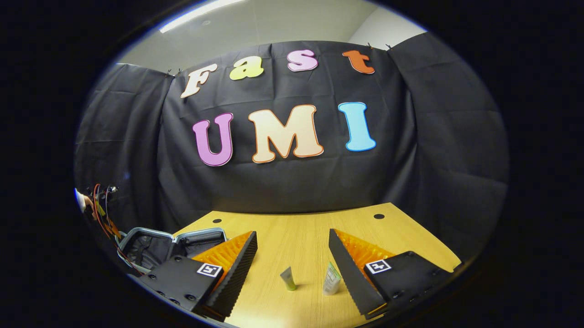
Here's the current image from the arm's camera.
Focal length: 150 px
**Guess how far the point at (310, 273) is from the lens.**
35.1 centimeters

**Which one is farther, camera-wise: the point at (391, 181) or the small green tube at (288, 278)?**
the point at (391, 181)

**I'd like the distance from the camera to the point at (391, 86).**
68.2 centimeters

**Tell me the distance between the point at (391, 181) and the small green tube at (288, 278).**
81.9 centimeters

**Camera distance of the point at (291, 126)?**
76.6 centimeters

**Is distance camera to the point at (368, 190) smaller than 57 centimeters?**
no

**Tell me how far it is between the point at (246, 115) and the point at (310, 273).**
91.6 centimeters

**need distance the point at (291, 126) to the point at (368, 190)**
60.6 centimeters

